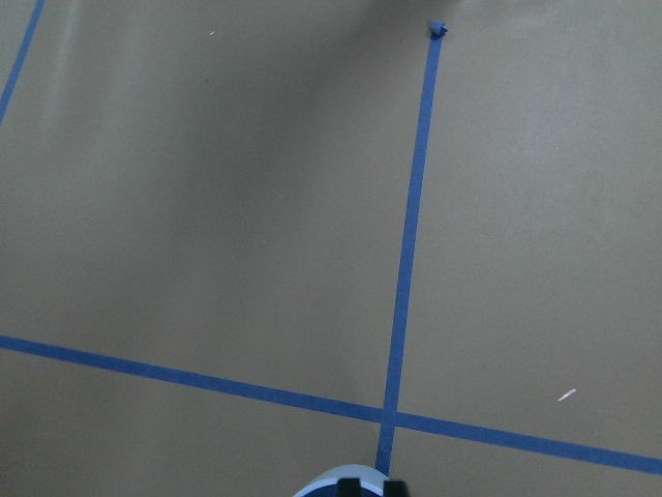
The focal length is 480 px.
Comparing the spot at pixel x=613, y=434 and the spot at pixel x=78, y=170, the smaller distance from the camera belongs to the spot at pixel x=613, y=434.
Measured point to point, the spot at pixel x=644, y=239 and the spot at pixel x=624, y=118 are 0.100 m apart.
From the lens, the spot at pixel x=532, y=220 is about 0.368 m away.
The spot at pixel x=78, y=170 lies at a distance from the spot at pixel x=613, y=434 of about 0.475 m.
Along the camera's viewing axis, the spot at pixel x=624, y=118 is 0.379 m out.
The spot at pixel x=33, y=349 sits 0.391 m from the camera.
